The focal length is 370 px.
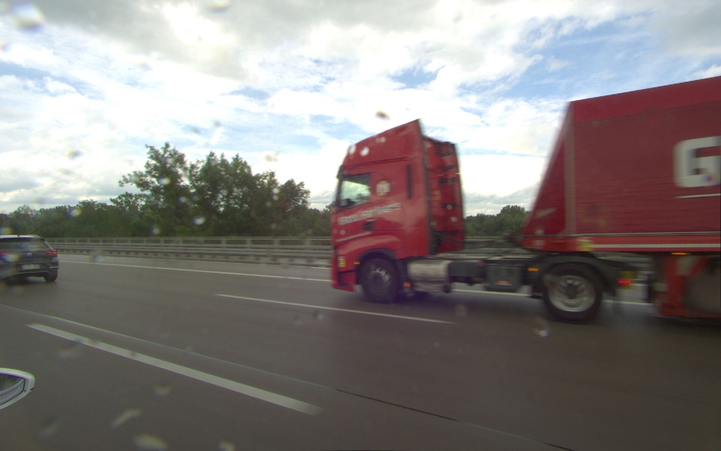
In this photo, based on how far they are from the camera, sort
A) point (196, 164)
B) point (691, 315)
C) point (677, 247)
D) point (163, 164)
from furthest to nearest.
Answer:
point (196, 164)
point (163, 164)
point (691, 315)
point (677, 247)

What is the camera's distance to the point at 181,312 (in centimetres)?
718

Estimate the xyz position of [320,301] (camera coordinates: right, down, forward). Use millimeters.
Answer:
(-914, 1514, 8392)

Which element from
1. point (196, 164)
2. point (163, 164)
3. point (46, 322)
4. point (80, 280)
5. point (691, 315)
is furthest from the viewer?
point (196, 164)

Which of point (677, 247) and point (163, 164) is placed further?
point (163, 164)

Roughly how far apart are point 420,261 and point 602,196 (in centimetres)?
381

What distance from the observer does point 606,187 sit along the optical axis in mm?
6073

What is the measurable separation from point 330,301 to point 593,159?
19.0 ft

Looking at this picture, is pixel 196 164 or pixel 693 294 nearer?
pixel 693 294

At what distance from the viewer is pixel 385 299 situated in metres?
8.79

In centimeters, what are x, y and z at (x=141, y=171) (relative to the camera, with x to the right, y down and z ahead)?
(-2734, -733, 4595)

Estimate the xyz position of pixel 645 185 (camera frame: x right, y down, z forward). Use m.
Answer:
(4.46, -0.71, 5.78)

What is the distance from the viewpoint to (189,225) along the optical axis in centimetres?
4743

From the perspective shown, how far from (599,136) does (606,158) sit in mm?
414

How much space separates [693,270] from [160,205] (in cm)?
5086

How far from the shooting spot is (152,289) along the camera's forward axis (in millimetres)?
10310

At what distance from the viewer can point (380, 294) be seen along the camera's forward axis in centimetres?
947

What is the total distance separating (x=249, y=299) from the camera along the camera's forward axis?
8666mm

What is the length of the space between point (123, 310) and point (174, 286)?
3.50 metres

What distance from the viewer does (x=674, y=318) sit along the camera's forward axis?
6.70 meters

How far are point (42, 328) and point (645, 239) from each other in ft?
31.9

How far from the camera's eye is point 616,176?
596 cm

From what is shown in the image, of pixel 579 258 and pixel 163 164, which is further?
pixel 163 164
